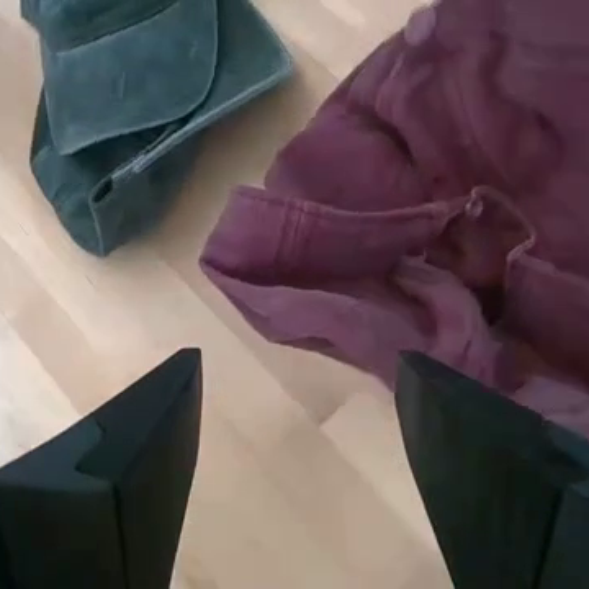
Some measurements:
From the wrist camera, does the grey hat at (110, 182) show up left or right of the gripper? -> left
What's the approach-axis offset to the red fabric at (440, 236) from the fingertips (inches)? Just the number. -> 4.9
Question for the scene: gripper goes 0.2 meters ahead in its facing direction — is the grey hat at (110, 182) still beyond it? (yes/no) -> Yes
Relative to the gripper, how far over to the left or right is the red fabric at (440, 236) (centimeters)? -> 7.0 to the right
